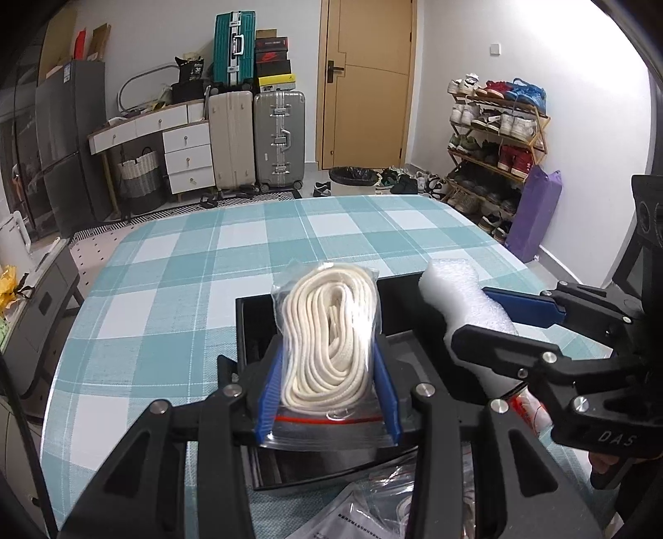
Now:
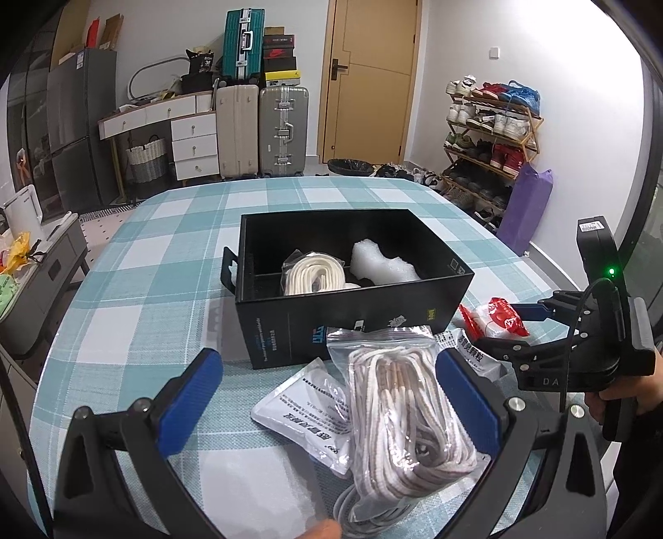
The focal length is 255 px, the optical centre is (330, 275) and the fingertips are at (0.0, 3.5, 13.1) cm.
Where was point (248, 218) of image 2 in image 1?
[245, 303]
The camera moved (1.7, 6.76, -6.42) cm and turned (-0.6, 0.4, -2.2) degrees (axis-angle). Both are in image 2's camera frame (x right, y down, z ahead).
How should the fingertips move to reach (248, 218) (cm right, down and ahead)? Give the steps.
Same point in image 1: (245, 303)
Lens distortion: small
Without the rotation = (245, 303) rotated by (0.6, -0.4, 2.2) degrees = (242, 297)
Parallax in y = 297 − 218 = 79 px
Pixels from centre = 297 − 275 = 22 px
Depth = (focal length × move down − pixels from centre × move ahead) ÷ parallax = (255 × 6.76 − 22 × (-6.42)) ÷ 79 = (1723.8 − (-141.24)) ÷ 79 = 1865.04 ÷ 79 = 23.6 cm
Right of the camera ≈ -8.0 cm
Down from the camera ≈ -5.6 cm
Offset = (right, down, depth) − fingertips = (-8.0, -5.6, 23.6) − (0.0, 3.5, 13.1) = (-8.0, -9.1, 10.5) cm
Between the fingers? no
